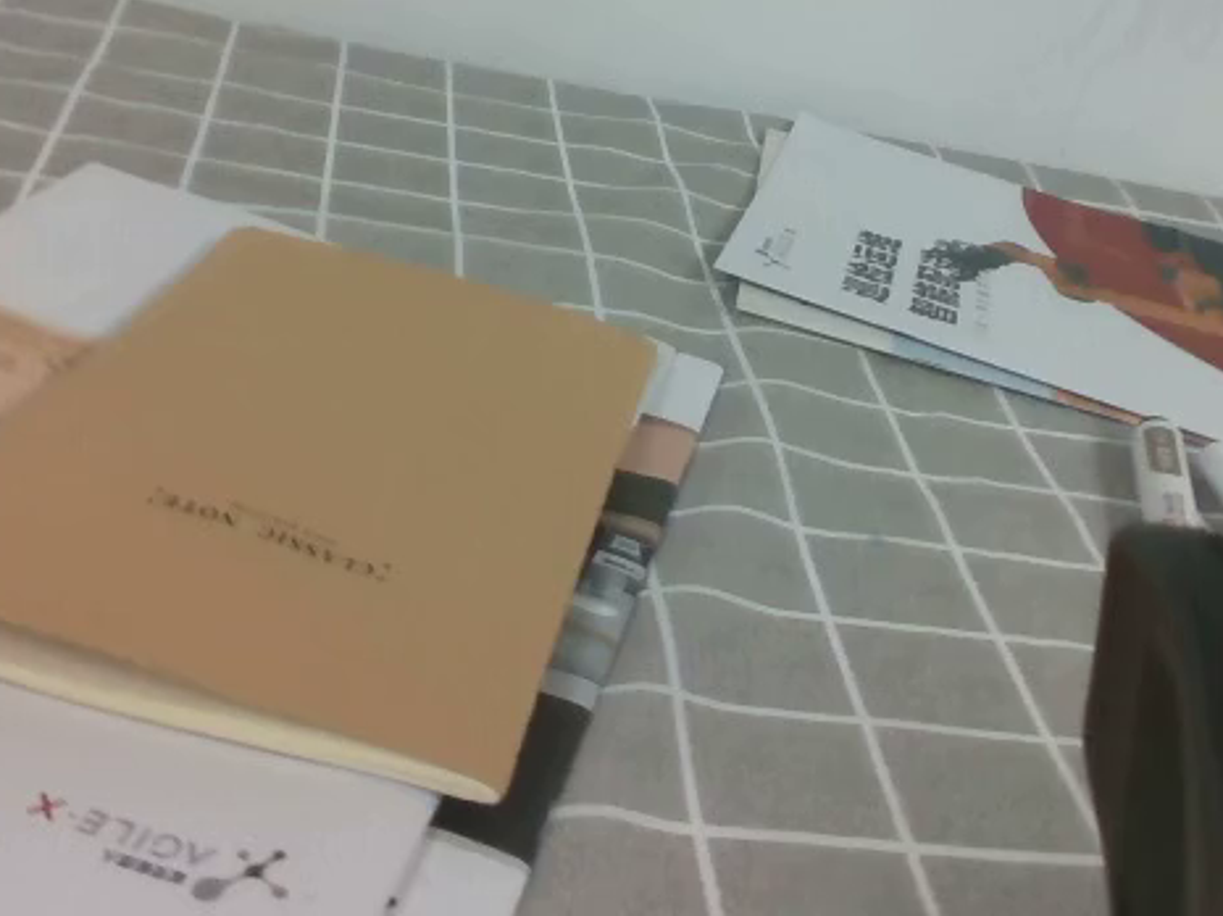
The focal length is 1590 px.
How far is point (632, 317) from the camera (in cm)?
55.1
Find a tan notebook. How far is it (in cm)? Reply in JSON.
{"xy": [287, 522], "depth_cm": 38.5}
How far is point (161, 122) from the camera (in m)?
0.618
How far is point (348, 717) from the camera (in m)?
0.333
